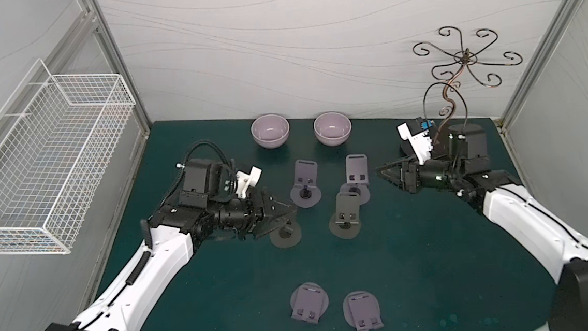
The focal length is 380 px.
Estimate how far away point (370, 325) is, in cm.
82.2
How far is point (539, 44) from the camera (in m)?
1.05
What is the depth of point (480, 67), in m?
0.93
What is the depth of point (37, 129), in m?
0.74
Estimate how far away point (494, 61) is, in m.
0.94
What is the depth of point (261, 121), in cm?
116.2
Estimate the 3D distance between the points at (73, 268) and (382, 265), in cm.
73.3
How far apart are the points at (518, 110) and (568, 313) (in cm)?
88.4
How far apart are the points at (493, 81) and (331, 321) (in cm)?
65.8
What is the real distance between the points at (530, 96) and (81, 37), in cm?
123.5
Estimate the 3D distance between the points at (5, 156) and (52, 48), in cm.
29.7
